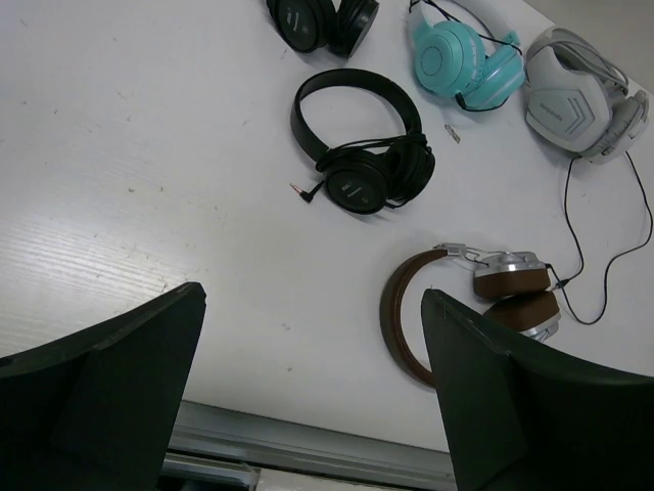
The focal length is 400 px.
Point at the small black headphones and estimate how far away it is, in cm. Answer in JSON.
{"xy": [364, 181], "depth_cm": 39.0}
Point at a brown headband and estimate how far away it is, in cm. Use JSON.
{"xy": [399, 281], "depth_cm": 43.4}
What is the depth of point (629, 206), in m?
0.658
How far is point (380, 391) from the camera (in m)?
0.417
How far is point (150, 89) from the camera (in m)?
0.381
